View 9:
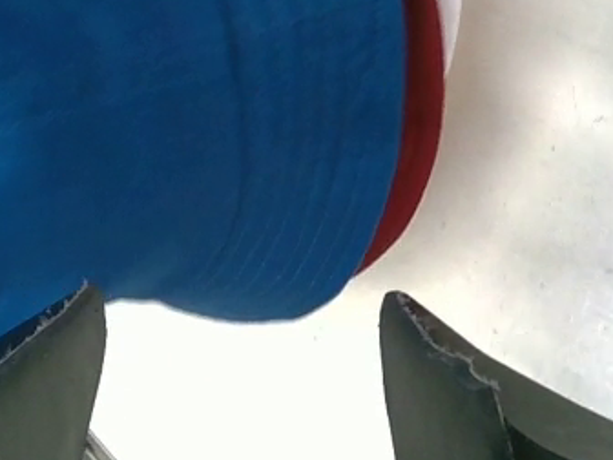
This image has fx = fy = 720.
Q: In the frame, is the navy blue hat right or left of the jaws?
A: left
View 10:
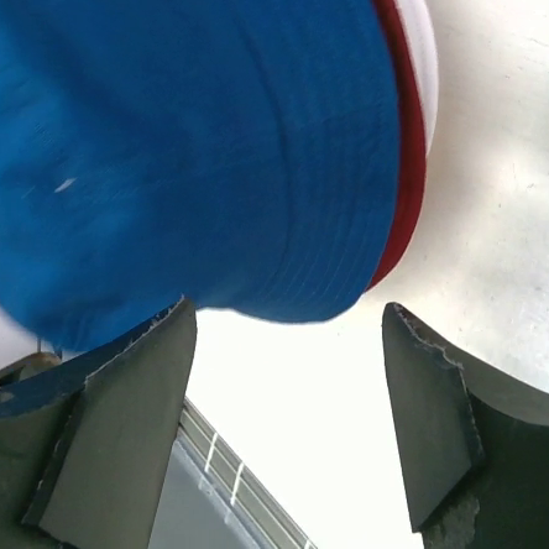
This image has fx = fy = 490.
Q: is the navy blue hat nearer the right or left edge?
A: left
